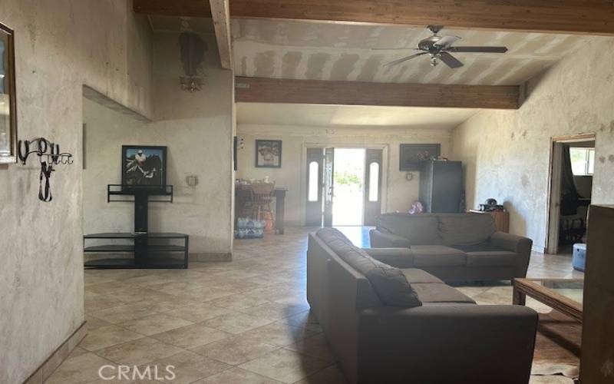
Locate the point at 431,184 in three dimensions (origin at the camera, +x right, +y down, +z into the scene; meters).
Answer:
(2.89, -0.17, 9.98)

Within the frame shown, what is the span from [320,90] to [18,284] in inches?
233

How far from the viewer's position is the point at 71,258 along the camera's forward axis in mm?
3133

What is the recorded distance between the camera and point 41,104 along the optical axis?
2613 mm

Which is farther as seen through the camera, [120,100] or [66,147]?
[120,100]

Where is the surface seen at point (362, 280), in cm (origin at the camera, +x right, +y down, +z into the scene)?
(31, 50, 243)

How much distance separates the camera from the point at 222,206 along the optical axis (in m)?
6.10

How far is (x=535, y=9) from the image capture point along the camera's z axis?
4781 mm

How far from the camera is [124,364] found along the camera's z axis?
293cm

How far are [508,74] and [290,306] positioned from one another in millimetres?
5846

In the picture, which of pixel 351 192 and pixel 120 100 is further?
pixel 351 192

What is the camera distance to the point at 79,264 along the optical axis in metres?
3.29

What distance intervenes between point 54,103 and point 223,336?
207 cm

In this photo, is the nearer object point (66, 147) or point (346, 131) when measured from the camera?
point (66, 147)

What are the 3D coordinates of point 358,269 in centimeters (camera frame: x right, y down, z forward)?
(31, 47, 262)

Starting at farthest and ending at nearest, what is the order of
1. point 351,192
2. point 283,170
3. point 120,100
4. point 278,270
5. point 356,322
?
point 351,192, point 283,170, point 278,270, point 120,100, point 356,322

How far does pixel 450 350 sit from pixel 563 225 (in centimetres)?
722

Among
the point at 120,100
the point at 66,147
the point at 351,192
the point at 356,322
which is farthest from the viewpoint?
the point at 351,192

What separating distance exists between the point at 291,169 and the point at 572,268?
6042mm

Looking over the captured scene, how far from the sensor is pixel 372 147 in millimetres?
10633

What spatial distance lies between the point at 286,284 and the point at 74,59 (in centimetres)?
312

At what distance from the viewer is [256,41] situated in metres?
6.02

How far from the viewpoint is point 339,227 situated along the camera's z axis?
33.5ft
